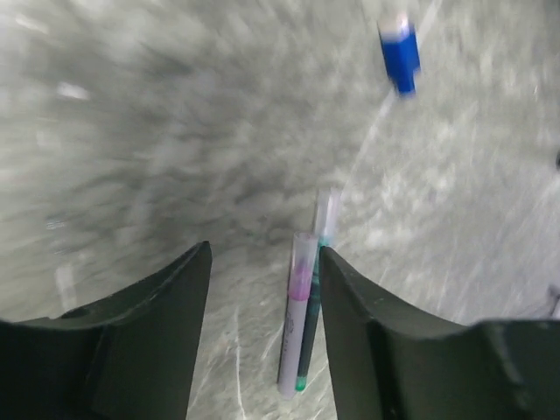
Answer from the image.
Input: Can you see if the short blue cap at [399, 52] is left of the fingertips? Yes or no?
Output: No.
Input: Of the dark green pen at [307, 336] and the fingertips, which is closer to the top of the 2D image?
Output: The fingertips.
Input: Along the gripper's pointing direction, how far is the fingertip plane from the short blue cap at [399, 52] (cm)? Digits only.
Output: 8.9
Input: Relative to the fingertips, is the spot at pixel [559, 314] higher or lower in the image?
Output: Lower.
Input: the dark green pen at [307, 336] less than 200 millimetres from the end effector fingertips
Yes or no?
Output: Yes.
